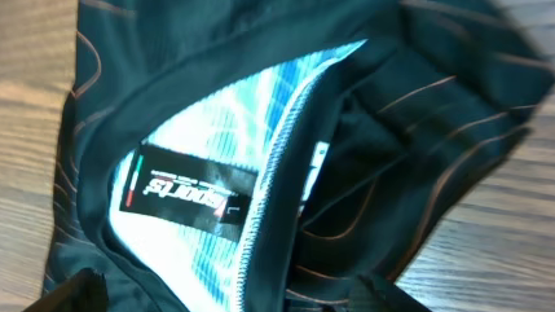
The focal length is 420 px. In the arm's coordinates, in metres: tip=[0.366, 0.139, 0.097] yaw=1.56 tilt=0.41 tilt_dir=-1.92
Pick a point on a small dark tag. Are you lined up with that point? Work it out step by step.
Small dark tag: at (192, 190)
Where the gripper would land: (306, 169)
Error right in the image ≈ -0.049 m
Error up in the image ≈ -0.016 m
Image right, in the arm's axes = (cos(yaw), sin(yaw)) = (cos(1.56), sin(1.56)) = (0.011, 1.000)
Image up, in the arm's axes = (-sin(yaw), cos(yaw)) = (-1.000, 0.011)
Move = error right × image right + error up × image up = -0.049 × (0.011, 1.000) + (-0.016) × (-1.000, 0.011) = (0.015, -0.049) m
Target = tip + move = (0.366, 0.139) + (0.015, -0.049) = (0.381, 0.090) m
Length of the move = √(0.015² + (-0.049)²) = 0.051 m
Lined up (within 0.02 m)? 0.051 ≥ 0.02, so no
